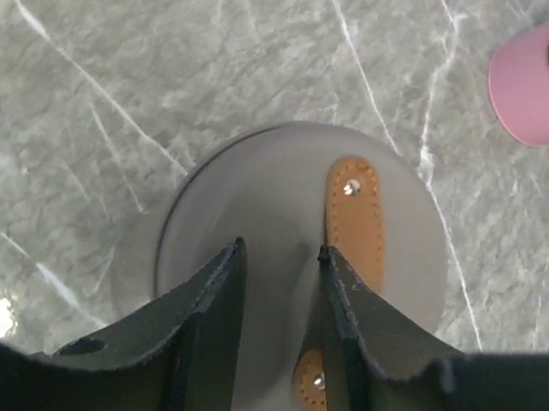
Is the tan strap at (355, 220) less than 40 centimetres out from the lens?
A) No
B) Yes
B

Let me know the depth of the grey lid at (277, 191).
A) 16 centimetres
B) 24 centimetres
A

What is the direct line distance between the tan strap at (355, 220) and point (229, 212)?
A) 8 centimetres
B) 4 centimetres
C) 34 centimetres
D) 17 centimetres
B

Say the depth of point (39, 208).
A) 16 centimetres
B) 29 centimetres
B

